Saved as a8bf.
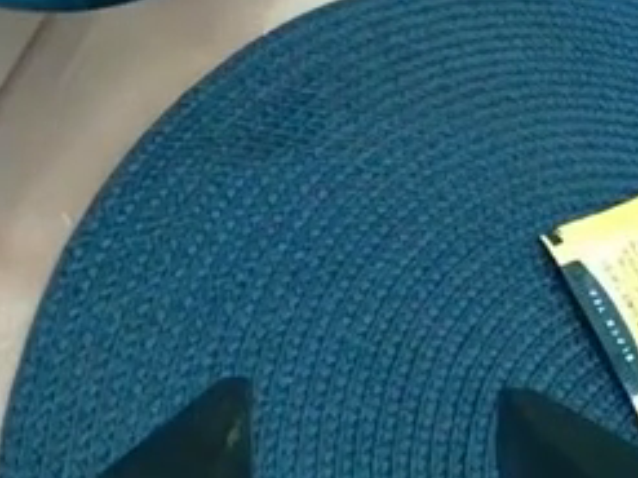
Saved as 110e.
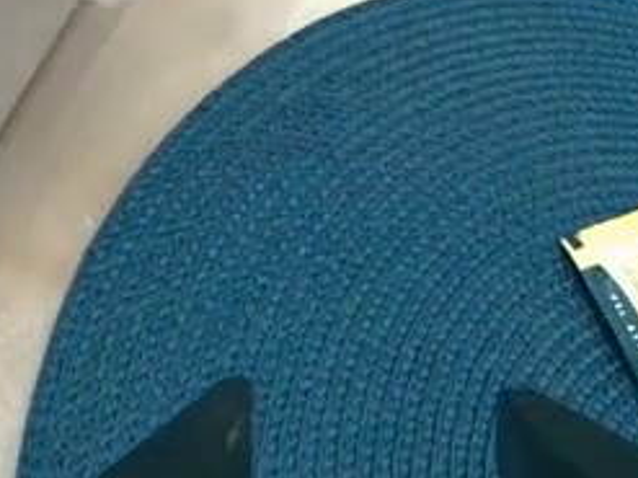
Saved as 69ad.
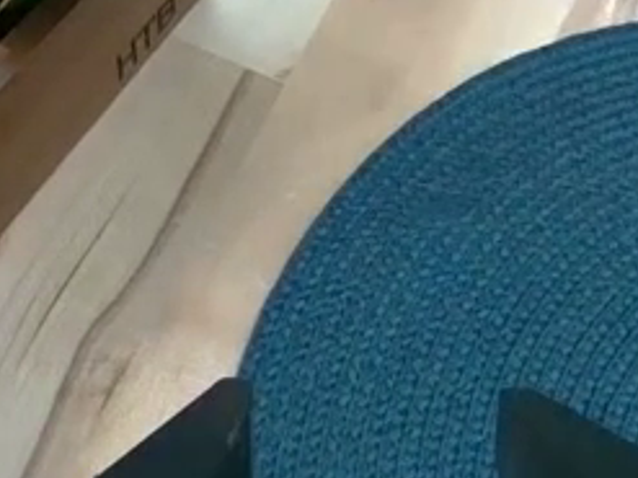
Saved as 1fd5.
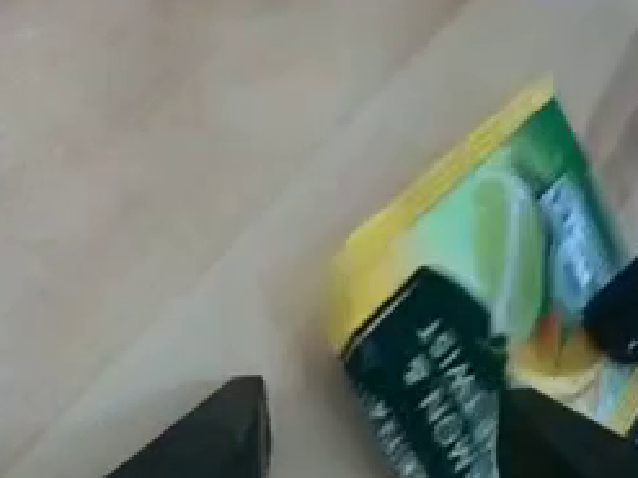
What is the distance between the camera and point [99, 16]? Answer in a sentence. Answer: The depth of point [99, 16] is 10.6 centimetres.
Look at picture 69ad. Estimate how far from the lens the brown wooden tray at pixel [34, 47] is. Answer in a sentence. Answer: The camera is separated from the brown wooden tray at pixel [34, 47] by 19.8 centimetres.
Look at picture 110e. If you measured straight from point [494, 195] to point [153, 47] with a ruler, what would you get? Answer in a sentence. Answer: Going straight from point [494, 195] to point [153, 47] covers 11.0 centimetres.
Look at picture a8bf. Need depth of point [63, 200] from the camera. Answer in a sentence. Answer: Point [63, 200] is at a depth of 21.8 centimetres.
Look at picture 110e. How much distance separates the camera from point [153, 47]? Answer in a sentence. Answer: Looking through the camera, point [153, 47] is about 24.5 centimetres away.
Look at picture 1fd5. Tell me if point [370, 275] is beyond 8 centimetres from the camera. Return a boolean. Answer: true
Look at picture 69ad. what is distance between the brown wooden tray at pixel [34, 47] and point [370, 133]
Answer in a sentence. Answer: The direct distance between the brown wooden tray at pixel [34, 47] and point [370, 133] works out to 10.2 centimetres.
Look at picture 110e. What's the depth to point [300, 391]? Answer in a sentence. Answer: The range from the camera to point [300, 391] is 21.4 centimetres.
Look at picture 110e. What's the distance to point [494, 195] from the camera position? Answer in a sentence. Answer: The camera is separated from point [494, 195] by 25.6 centimetres.
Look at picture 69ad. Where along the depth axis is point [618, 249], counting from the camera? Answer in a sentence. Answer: The camera's distance to point [618, 249] comes out to 24.8 centimetres.
